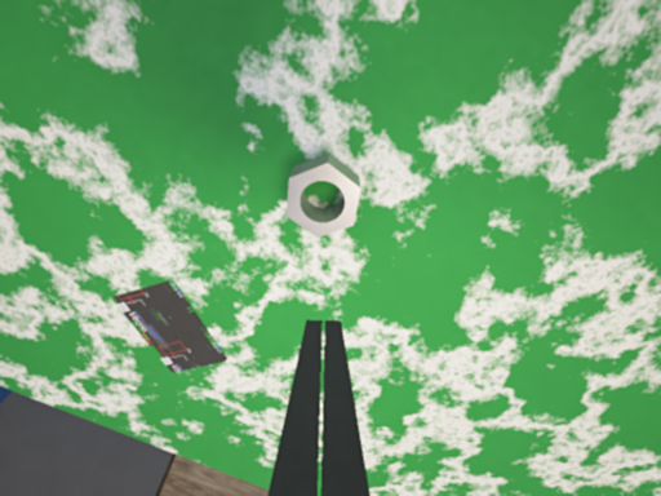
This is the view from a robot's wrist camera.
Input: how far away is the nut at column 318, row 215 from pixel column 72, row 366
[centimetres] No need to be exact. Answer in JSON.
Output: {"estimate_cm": 26}
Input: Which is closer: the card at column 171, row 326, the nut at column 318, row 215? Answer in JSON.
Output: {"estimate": "nut"}
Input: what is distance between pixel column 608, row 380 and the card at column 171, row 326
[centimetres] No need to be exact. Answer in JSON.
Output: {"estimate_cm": 36}
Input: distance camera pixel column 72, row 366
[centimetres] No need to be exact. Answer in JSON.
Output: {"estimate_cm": 30}
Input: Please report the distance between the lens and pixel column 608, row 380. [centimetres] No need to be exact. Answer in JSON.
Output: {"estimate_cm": 28}
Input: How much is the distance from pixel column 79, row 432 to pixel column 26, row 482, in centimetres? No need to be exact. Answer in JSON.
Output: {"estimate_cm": 19}
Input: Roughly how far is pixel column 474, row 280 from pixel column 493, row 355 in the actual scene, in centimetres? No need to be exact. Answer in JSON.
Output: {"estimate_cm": 8}
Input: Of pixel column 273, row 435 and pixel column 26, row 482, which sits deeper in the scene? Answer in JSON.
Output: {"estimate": "pixel column 26, row 482"}
